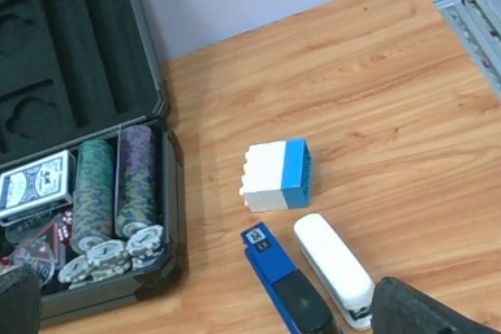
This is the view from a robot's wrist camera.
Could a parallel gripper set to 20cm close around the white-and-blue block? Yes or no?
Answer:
yes
